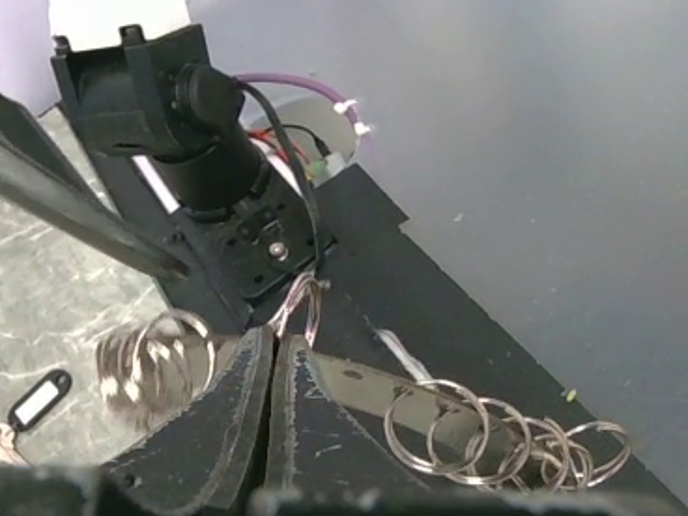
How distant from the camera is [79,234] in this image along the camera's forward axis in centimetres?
13.4

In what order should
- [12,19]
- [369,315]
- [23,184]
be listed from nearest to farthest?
[23,184] < [369,315] < [12,19]

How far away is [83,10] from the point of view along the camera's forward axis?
0.376 m

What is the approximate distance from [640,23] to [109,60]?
347 mm

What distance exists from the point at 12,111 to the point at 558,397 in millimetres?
290

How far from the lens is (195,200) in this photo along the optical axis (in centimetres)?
48.3

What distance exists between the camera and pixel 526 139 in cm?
47.0

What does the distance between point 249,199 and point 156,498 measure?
430 millimetres

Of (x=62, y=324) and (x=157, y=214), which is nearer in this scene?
(x=62, y=324)

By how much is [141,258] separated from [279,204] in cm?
35.1

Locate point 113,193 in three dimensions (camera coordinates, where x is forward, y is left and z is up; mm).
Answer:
(571, 183, 51)

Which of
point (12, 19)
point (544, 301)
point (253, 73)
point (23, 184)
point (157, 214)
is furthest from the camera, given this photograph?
point (12, 19)

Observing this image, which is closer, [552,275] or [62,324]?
[552,275]

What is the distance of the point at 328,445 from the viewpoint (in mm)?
89

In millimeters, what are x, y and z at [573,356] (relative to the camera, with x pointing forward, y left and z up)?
(380, -117, -50)

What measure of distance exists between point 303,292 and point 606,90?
232 mm

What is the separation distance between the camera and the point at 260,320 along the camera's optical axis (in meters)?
0.452

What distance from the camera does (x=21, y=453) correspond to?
17.78 inches

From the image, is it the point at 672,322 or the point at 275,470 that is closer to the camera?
the point at 275,470

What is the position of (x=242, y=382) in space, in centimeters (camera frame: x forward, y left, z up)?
(11.3, 1.6, -1.9)

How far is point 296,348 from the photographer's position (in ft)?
0.442

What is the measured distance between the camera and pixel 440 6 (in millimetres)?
570

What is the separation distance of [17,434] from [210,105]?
24.7 centimetres
